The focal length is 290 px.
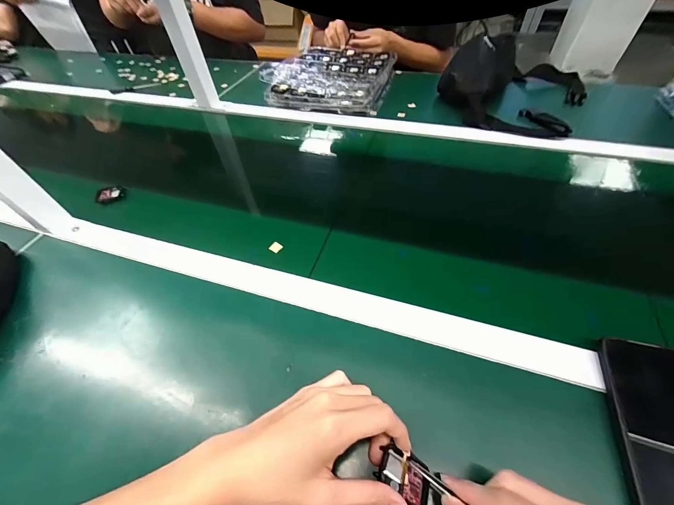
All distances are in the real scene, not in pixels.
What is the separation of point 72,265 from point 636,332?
0.91m

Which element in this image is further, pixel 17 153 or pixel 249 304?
pixel 17 153

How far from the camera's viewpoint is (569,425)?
1.018ft

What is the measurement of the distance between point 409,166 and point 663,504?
553 mm

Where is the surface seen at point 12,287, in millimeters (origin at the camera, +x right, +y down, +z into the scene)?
(-451, 49, 402)

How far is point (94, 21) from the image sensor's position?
1.28 meters

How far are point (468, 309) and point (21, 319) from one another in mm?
640

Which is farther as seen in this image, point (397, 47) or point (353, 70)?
point (397, 47)

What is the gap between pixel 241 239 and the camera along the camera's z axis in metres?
0.63

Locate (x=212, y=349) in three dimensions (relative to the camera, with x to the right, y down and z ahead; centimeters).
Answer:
(-35.3, 27.4, 82.0)

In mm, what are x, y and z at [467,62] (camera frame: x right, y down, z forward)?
(284, -414, 631)

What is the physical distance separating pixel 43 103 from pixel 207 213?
175.1 centimetres

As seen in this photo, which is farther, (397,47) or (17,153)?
(17,153)

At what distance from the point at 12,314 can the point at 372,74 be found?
79.4 cm

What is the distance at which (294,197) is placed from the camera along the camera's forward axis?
950 mm

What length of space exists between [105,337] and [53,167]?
1542mm

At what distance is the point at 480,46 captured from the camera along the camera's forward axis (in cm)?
63.4

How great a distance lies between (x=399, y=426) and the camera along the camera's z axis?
24.5cm

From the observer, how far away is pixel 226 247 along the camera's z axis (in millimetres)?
612

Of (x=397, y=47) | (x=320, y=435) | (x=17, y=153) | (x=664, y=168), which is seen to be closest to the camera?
(x=320, y=435)

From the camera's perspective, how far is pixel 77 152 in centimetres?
168.4

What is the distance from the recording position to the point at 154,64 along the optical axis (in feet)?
3.21

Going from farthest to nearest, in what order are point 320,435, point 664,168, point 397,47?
point 397,47 > point 664,168 > point 320,435
